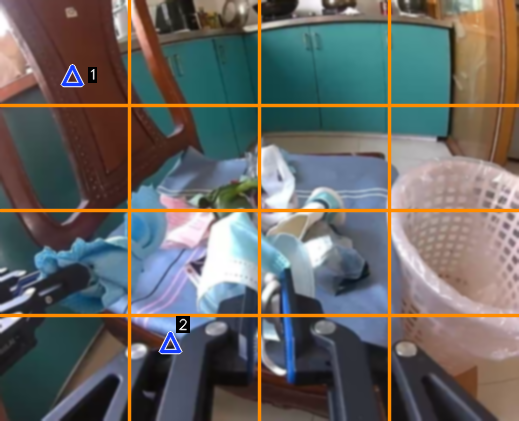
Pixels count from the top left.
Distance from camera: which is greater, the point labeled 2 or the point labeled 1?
The point labeled 1.
